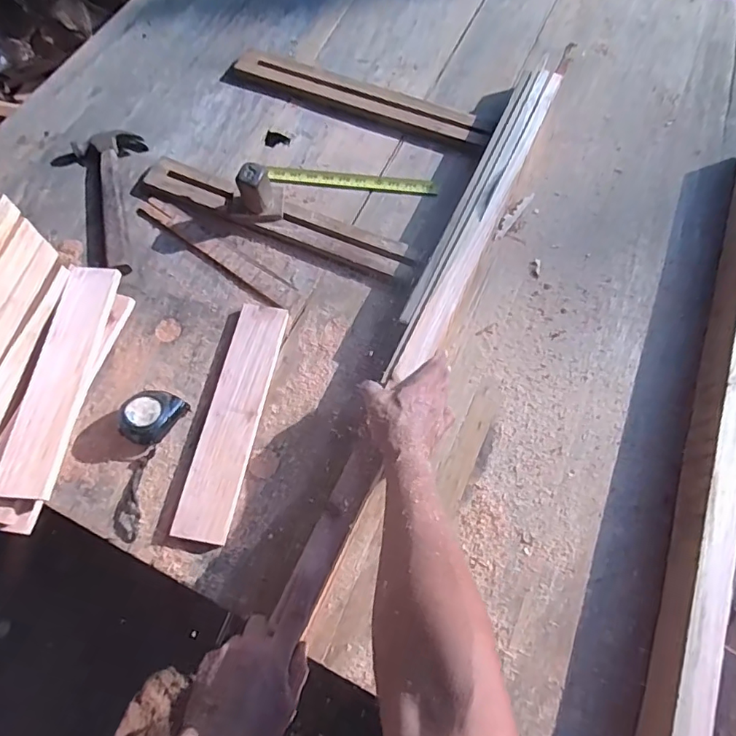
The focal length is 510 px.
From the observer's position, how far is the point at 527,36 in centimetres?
93.2

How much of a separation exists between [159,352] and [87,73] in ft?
1.986

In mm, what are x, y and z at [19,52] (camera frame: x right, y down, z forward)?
(-1430, -1292, 2089)

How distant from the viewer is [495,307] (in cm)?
69.1

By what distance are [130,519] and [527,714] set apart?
465 mm

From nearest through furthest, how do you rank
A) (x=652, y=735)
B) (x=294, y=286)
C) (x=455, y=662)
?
(x=455, y=662), (x=652, y=735), (x=294, y=286)

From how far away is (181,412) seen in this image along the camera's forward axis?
0.610 m

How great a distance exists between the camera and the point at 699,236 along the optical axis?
0.738 m

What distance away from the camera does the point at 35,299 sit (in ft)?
2.068

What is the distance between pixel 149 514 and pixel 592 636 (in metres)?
0.498

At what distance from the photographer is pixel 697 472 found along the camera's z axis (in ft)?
1.844

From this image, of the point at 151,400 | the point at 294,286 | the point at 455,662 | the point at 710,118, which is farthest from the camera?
the point at 710,118

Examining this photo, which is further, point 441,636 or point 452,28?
point 452,28

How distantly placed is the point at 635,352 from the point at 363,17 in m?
0.780

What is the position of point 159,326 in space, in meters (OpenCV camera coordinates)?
(-0.281, -0.057, 0.689)

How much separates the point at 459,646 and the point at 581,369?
42.4cm

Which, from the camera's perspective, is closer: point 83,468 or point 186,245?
point 83,468

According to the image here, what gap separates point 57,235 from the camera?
2.465 ft

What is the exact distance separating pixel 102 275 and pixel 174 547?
1.185 ft

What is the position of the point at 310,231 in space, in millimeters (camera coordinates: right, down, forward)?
(-82, -196, 729)

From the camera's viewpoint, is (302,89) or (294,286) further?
(302,89)

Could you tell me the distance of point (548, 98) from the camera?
0.779 m

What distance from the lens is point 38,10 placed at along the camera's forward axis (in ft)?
6.803
